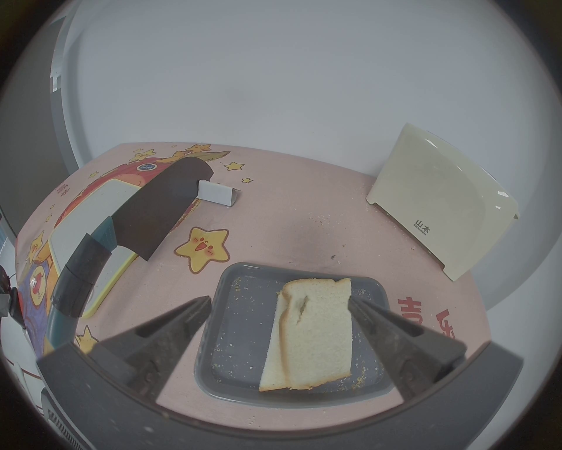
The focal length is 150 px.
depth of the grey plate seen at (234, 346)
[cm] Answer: 9.2
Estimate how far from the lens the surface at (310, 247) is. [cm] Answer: 17.5
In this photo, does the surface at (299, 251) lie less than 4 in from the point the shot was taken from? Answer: no
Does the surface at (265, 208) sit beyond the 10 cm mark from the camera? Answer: yes
